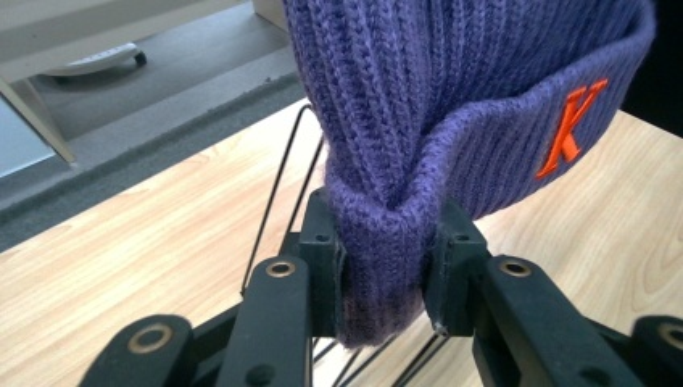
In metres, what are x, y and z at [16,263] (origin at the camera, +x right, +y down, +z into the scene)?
(-0.337, 0.072, 0.360)

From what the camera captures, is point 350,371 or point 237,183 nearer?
point 350,371

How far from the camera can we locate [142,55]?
1596 mm

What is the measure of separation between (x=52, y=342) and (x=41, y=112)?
1.285m

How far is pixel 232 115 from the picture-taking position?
139.9cm

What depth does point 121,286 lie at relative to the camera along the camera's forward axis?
0.344 meters

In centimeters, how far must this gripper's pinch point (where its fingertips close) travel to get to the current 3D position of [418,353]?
23.6

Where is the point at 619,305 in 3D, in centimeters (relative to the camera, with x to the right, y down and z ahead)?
(26.2, 10.5, 32.7)

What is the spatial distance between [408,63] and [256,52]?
177.8 centimetres

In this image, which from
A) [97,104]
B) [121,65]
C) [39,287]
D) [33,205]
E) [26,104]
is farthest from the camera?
[121,65]

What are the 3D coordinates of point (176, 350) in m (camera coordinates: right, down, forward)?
(-0.026, 0.025, 0.054)

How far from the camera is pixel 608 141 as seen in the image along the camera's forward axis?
46.5 centimetres

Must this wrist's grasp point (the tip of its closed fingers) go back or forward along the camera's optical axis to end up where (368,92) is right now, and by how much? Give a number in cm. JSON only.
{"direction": "back", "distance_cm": 4.7}

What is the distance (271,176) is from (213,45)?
155.3 centimetres

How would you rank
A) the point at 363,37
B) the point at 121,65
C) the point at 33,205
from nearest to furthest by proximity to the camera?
the point at 363,37 → the point at 33,205 → the point at 121,65

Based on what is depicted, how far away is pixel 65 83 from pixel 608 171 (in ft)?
6.378

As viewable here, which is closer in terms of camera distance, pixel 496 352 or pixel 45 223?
pixel 496 352

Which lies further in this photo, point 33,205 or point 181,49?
point 181,49

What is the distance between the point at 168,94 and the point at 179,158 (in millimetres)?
400

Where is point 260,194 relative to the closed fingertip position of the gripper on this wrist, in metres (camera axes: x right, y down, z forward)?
(-0.106, -0.007, 0.300)

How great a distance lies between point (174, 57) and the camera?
1646 millimetres

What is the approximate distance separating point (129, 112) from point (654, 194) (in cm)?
161.0

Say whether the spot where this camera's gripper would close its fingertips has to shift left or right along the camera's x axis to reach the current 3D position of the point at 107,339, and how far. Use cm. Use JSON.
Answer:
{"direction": "left", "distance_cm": 22.2}

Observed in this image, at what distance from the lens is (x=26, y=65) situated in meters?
1.007

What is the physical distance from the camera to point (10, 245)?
1052mm

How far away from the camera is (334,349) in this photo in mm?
307

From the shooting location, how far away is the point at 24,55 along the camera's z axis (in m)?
0.991
